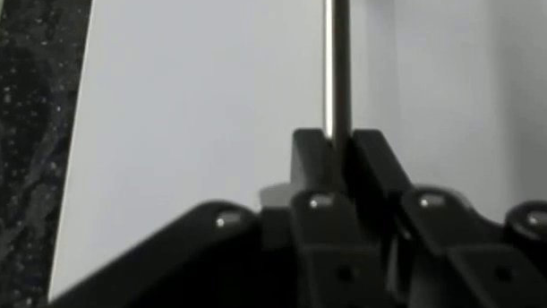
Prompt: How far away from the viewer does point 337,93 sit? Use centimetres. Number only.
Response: 17.1

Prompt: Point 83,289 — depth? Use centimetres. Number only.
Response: 10.0

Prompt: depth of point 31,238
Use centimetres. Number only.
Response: 22.4

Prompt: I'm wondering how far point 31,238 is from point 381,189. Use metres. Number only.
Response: 0.136

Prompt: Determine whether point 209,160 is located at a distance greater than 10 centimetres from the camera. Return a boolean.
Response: True

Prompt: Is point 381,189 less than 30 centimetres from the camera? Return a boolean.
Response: True

